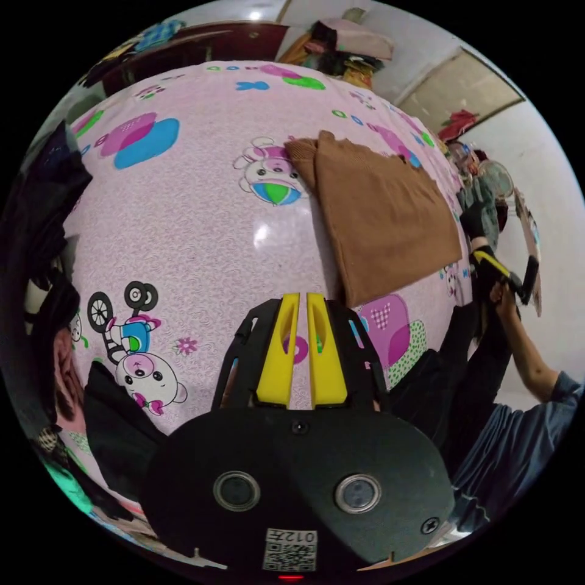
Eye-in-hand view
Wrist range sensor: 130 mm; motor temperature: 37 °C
Who is nearer to the camera, the pink cartoon-print sheet at [201, 232] or the brown clothing at [380, 216]?

the pink cartoon-print sheet

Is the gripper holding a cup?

No, there is no cup in the gripper.

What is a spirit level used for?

A spirit level is used to check whether a surface is level or upright.

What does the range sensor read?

The wrist range sensor reads 130 mm.

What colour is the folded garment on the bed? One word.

Brown

I want to know how far the pink cartoon-print sheet at [201, 232] is from point [354, 229].

25.3 cm

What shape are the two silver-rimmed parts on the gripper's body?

Round, like circles

